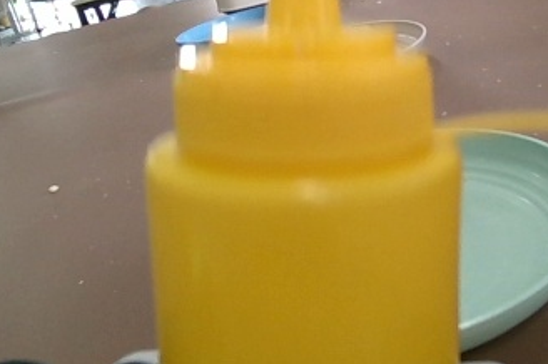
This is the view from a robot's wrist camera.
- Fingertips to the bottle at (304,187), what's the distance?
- 9.2 centimetres
